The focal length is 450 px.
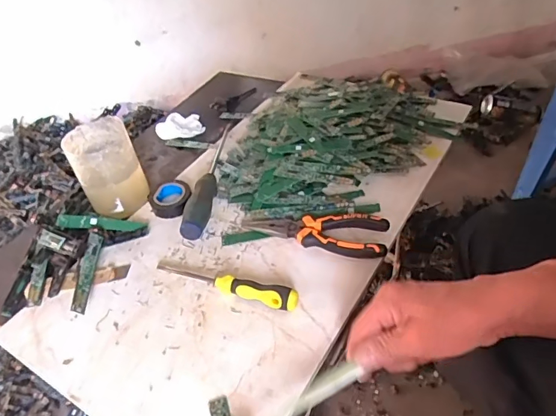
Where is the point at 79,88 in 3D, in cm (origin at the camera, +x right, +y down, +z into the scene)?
(-56.5, -33.9, 128.6)

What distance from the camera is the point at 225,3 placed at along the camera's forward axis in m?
1.210

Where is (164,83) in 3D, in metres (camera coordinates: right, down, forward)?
(-0.329, -0.362, 1.310)

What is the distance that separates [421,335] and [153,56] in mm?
1142

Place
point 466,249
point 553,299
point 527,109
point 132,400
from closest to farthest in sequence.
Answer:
point 553,299
point 132,400
point 466,249
point 527,109

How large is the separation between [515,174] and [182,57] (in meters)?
0.937

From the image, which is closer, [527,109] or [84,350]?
[84,350]

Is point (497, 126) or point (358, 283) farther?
point (497, 126)

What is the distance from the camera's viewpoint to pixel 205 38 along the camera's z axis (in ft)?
4.137

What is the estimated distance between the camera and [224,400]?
372mm

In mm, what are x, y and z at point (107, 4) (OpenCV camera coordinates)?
(-428, -511, 1134)

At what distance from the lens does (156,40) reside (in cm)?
121.9

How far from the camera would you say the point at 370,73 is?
1.307 m

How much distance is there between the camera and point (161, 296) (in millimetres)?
460

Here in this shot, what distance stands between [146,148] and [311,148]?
0.257 m

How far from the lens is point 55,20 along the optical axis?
1169 millimetres

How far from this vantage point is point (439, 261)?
871mm

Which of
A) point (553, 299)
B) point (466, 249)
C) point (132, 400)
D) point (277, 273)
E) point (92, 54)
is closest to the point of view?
point (553, 299)

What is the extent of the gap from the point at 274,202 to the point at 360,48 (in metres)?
0.936

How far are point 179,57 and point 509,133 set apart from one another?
35.70 inches

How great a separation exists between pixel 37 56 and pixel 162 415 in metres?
1.170

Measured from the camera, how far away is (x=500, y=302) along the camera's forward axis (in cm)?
32.8
